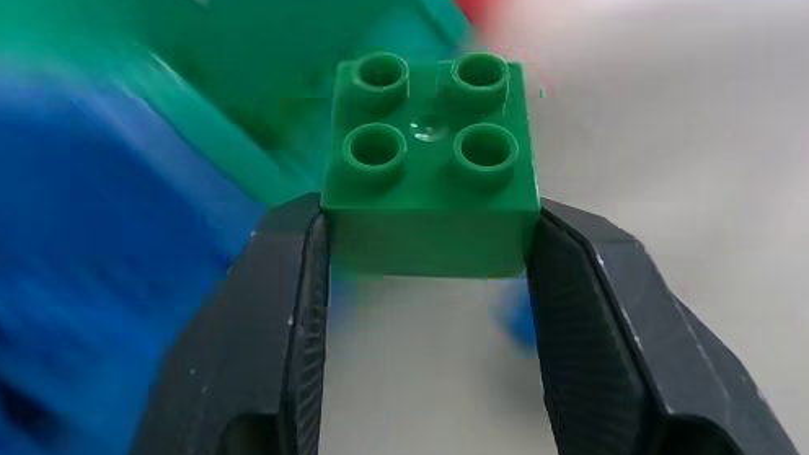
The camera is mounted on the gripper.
the green block grip opening: 1.2 in
the green block z distance from camera: 4.0 in
